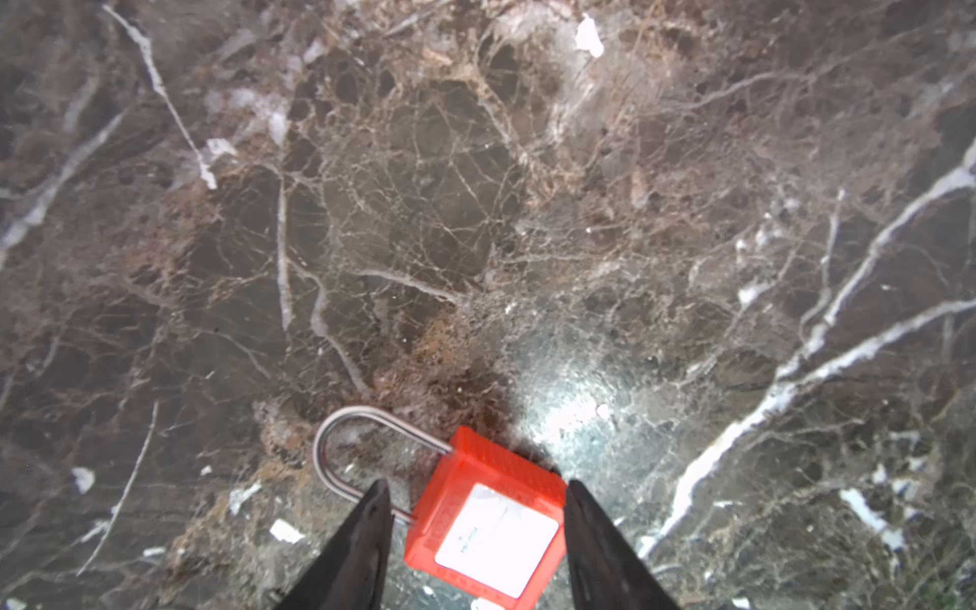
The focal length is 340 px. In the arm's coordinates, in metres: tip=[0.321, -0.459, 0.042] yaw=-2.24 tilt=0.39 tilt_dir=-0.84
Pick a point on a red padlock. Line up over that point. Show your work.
Red padlock: at (486, 541)
Spot straight below the gripper: (469, 481)
Error right in the image ~ 0.006 m
Error up in the image ~ -0.018 m
Image right, in the arm's axes = (cos(yaw), sin(yaw)) = (cos(-2.24), sin(-2.24)) = (-0.620, -0.784)
Image up, in the arm's axes = (-sin(yaw), cos(yaw)) = (0.784, -0.620)
Move = error right * image right + error up * image up = 0.006 * (-0.620, -0.784) + (-0.018) * (0.784, -0.620) = (-0.018, 0.006) m
Target = tip + move = (0.321, -0.459) + (-0.018, 0.006) = (0.303, -0.453) m
Distance to move = sqrt((-0.018)**2 + 0.006**2) = 0.019 m
Lined up before moving (within 0.02 m)? 0.019 < 0.02, so yes
